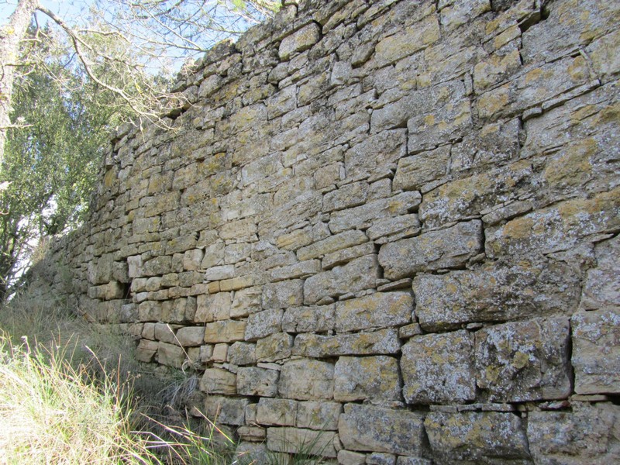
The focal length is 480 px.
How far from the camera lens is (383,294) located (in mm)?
2824

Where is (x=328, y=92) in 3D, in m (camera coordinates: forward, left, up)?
(3.58, -0.14, 1.03)

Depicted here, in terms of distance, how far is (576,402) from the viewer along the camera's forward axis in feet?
6.59

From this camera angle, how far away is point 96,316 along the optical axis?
5.32 meters

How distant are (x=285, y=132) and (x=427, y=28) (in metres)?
1.30

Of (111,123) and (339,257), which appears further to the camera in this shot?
(111,123)

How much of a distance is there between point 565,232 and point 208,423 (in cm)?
270

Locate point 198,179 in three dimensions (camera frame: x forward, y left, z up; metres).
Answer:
(4.52, 1.04, 0.50)

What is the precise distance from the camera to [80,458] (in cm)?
271

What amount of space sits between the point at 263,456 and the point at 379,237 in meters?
1.58

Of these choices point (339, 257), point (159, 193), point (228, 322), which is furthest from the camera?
point (159, 193)

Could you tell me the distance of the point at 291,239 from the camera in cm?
350

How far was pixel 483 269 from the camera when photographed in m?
2.45

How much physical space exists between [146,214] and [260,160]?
1.68 meters

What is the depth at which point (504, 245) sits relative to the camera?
7.89ft

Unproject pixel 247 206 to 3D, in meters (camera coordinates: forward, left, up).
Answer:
(3.95, 0.51, 0.21)

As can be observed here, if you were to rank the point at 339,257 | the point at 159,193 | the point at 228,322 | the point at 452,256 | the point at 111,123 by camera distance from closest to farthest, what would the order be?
the point at 452,256 → the point at 339,257 → the point at 228,322 → the point at 159,193 → the point at 111,123

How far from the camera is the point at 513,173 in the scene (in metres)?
2.47

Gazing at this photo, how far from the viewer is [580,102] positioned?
2348 millimetres

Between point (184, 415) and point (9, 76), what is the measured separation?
438cm

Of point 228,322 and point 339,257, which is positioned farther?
point 228,322

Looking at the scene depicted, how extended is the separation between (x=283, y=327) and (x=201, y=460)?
96cm

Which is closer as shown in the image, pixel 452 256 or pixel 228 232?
pixel 452 256
